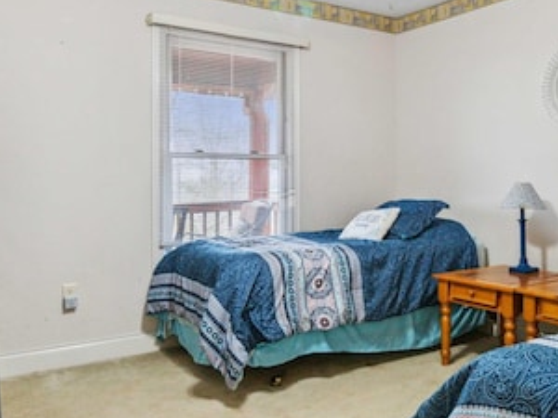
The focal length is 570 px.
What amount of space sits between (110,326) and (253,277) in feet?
4.15

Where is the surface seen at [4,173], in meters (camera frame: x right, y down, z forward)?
(-1.51, -0.20, 3.38)

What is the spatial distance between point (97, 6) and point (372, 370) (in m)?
2.75

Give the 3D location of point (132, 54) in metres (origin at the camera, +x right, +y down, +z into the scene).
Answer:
(-0.90, -0.97, 3.70)

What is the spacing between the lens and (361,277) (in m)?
3.26

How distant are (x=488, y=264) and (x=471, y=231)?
28cm

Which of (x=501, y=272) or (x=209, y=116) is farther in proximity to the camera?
(x=209, y=116)

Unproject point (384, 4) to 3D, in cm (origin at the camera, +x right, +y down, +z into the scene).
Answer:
(82, -157, 430)

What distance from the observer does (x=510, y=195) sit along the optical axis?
10.7 ft

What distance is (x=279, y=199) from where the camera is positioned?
425cm

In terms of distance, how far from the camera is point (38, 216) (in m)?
3.46

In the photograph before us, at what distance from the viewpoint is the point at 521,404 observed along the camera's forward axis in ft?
4.44

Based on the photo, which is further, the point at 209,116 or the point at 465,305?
the point at 209,116

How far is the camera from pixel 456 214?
4.14 m

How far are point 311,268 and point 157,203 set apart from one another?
1234mm

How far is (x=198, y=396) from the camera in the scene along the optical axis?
9.80 ft

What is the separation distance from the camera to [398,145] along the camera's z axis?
469 cm

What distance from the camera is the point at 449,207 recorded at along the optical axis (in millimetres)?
4103

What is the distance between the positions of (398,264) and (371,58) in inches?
77.8

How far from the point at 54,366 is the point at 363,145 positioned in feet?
8.82
